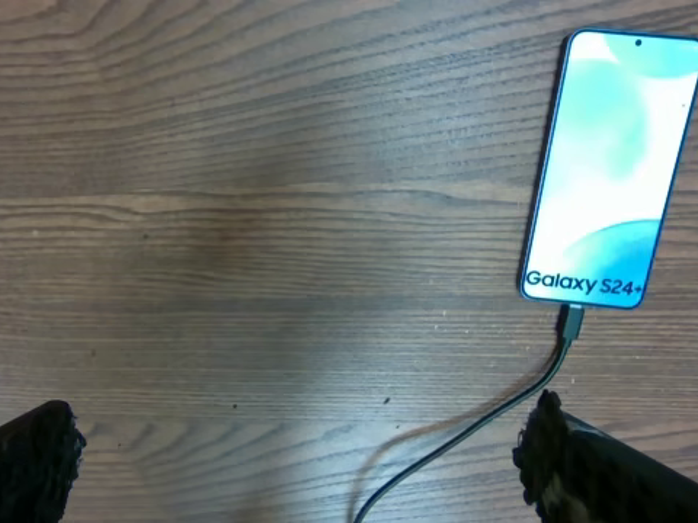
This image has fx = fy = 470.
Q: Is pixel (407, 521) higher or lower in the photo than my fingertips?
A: Lower.
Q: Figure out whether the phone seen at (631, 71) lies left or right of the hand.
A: Right.
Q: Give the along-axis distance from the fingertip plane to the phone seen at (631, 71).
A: 21.4 cm.
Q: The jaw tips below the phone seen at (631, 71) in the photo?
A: Yes.
